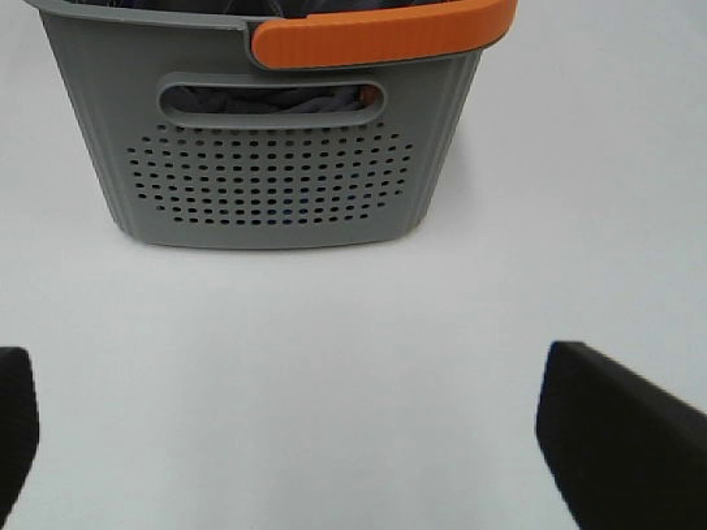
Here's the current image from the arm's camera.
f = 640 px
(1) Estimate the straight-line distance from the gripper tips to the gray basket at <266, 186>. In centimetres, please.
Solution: 27.4
